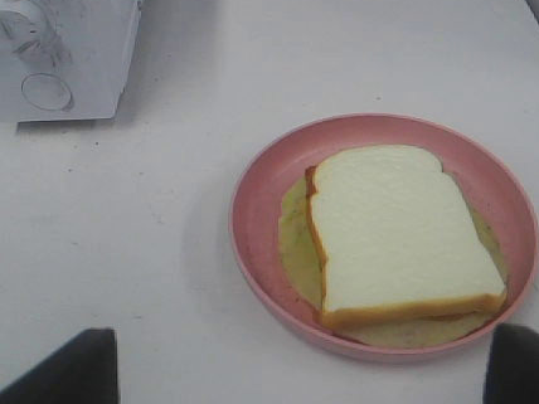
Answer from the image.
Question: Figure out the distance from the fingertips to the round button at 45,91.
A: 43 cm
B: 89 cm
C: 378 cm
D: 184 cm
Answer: A: 43 cm

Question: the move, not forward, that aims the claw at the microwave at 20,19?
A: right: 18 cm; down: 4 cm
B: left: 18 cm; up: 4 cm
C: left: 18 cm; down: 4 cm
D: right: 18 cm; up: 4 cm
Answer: B: left: 18 cm; up: 4 cm

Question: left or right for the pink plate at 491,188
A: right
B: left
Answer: A: right

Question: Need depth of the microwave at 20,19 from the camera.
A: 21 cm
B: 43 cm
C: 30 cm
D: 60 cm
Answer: B: 43 cm

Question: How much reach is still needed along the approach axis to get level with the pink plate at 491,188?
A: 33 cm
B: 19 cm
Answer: A: 33 cm

